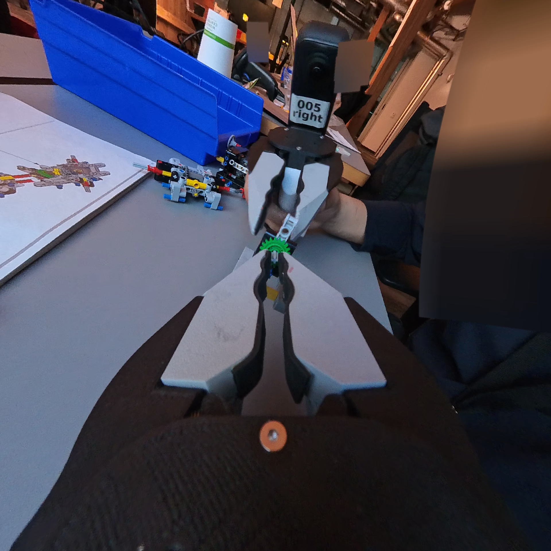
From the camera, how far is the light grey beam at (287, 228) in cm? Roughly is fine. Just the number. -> 17
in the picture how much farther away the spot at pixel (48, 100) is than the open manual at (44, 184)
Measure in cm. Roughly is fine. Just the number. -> 11
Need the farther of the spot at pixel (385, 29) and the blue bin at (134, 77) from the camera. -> spot at pixel (385, 29)
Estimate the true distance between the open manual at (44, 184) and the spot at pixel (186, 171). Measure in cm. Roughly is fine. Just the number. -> 14
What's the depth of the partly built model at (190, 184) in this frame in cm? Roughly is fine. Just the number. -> 28
